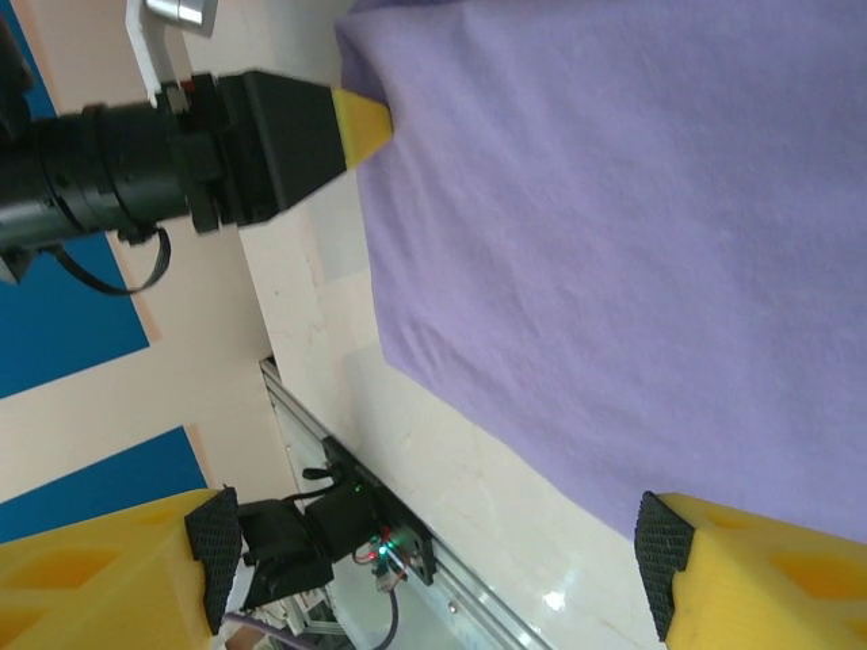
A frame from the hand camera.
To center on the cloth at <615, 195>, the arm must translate right.
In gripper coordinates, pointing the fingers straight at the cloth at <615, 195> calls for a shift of 6.3 cm to the right and 2.9 cm up.
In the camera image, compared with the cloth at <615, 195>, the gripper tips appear lower.
